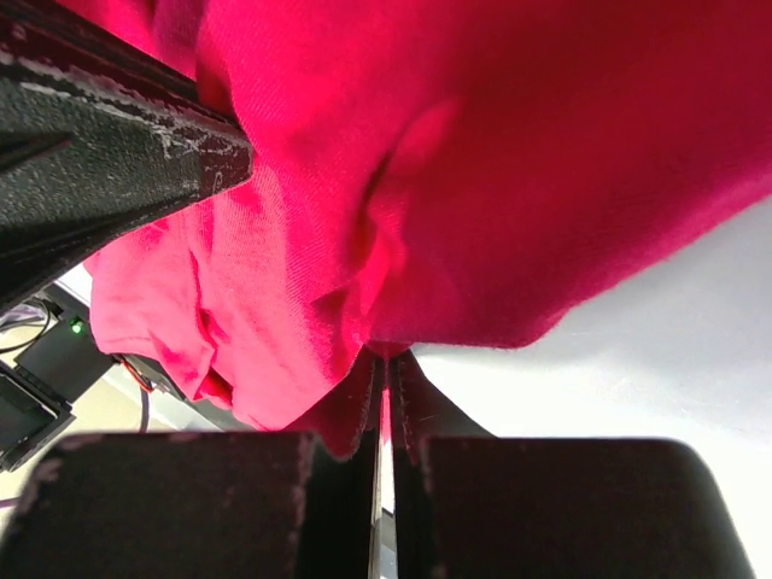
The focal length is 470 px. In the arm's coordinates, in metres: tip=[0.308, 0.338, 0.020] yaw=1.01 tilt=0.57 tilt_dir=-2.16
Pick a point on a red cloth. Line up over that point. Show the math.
Red cloth: pixel (473, 163)
Spot straight below the gripper: (387, 346)
Error right in the image ≈ 0.022 m
Error up in the image ≈ 0.081 m
Image right, in the arm's axes = (cos(yaw), sin(yaw)) = (cos(1.01), sin(1.01)) = (0.532, 0.847)
Image up, in the arm's axes = (-sin(yaw), cos(yaw)) = (-0.847, 0.532)
Move = error right * image right + error up * image up = 0.022 * (0.532, 0.847) + 0.081 * (-0.847, 0.532) = (-0.057, 0.062) m
New position = tip + move = (0.308, 0.338) + (-0.057, 0.062) = (0.251, 0.400) m
Distance to move = sqrt((-0.057)^2 + 0.062^2) = 0.084 m
Lined up to begin with (within 0.02 m)? 0.084 >= 0.02, so no
